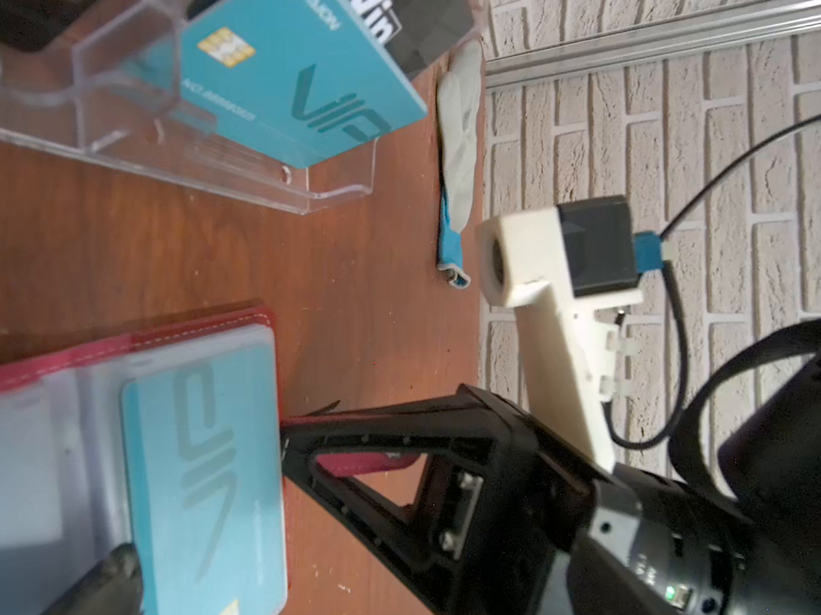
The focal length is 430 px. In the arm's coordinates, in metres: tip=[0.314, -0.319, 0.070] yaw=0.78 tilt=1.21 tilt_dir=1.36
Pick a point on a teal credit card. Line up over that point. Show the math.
Teal credit card: pixel (199, 413)
Where the gripper would land: (186, 525)
Error right in the image ≈ 0.003 m
Error up in the image ≈ 0.026 m
Image right, in the arm's axes = (cos(yaw), sin(yaw)) = (cos(0.78), sin(0.78)) = (0.711, 0.703)
Image up, in the arm's axes = (-sin(yaw), cos(yaw)) = (-0.703, 0.711)
Move = error right · image right + error up · image up = 0.003 · (0.711, 0.703) + 0.026 · (-0.703, 0.711) = (-0.016, 0.021) m
Target = tip + move = (0.314, -0.319) + (-0.016, 0.021) = (0.298, -0.298) m
Length of the move = √((-0.016)² + 0.021²) = 0.026 m
Lined up already (within 0.02 m)? 0.026 ≥ 0.02, so no
